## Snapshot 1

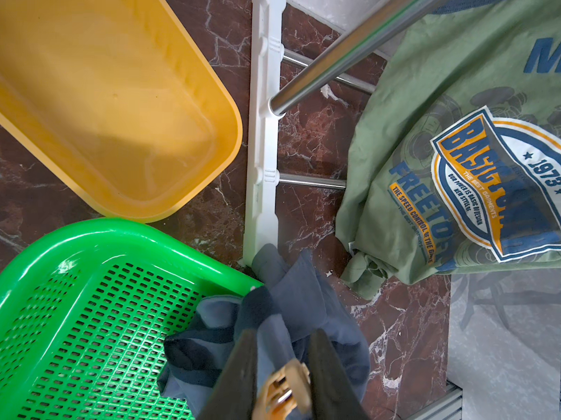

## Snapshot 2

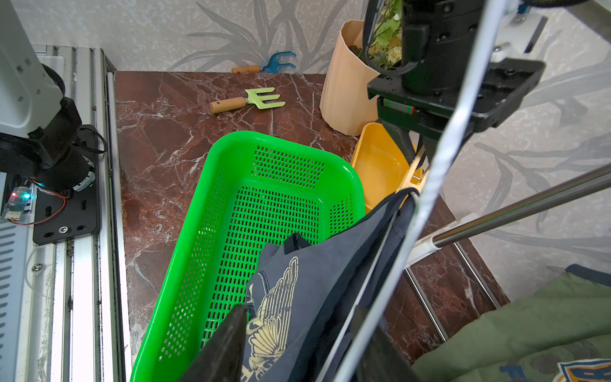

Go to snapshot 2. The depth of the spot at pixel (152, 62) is 54.3 cm.
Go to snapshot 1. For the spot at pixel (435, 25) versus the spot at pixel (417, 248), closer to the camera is the spot at pixel (435, 25).
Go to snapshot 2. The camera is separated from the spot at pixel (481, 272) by 50.4 cm.
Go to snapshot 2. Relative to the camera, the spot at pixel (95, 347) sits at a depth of 27.3 cm.
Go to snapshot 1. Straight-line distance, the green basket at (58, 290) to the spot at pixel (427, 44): 43.3 cm.
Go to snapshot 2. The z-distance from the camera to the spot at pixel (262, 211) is 41.1 cm.
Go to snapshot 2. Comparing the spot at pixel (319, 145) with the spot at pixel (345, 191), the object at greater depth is the spot at pixel (319, 145).
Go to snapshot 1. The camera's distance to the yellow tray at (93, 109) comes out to 24.7 cm.
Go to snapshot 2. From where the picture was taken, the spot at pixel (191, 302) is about 28.4 cm away.
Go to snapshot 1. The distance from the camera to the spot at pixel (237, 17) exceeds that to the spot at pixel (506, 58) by 9.3 cm.
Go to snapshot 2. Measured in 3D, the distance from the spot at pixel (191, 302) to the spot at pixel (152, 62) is 56.0 cm.
